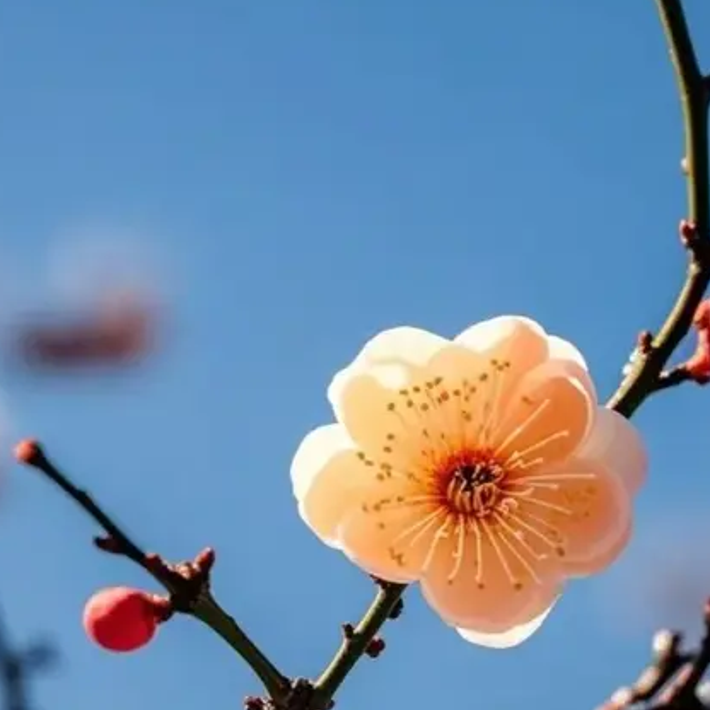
Input: Based on this photo, what's the distance between the spot at (497, 565) and the spot at (494, 613) in inches?
Output: Roughly 0.2 in
Input: Hey, which is nearer the camera, the flower petal at (488, 576) or the thin twig at (168, 574)?
Output: The thin twig
Input: So how far away from us is the spot at (389, 384) in this picture in inches?
Output: Roughly 7.3 in
Input: please estimate depth for the spot at (494, 613)
In inches, please.
Output: Roughly 7.1 in
